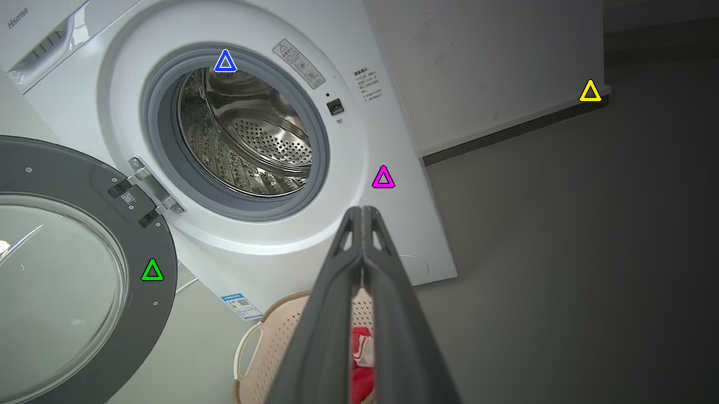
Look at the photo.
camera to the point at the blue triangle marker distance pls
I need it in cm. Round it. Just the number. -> 42
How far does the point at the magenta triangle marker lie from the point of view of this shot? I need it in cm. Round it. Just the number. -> 50
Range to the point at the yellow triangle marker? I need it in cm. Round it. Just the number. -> 93
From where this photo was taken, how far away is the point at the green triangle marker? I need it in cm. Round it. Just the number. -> 53
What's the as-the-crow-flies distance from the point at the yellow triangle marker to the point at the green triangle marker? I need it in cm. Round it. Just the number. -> 137
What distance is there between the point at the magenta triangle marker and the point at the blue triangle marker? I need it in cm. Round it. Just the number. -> 31
